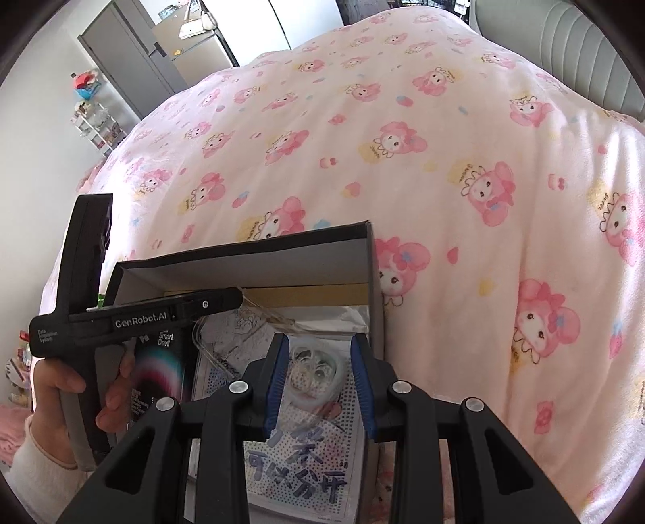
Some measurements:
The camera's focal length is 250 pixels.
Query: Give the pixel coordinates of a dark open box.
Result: (242, 250)
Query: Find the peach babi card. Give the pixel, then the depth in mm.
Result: I don't see any peach babi card in this image.
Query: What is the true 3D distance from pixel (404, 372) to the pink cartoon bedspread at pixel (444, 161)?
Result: roughly 242 mm
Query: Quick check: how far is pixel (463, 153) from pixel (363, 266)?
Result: roughly 206 mm
